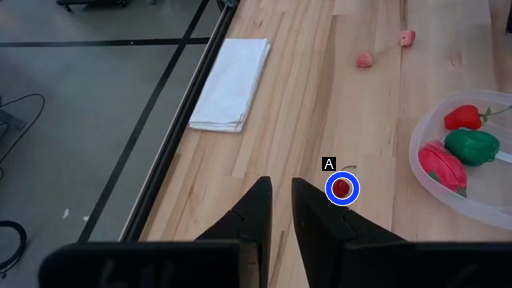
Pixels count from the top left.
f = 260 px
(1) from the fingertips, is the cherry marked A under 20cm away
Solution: no
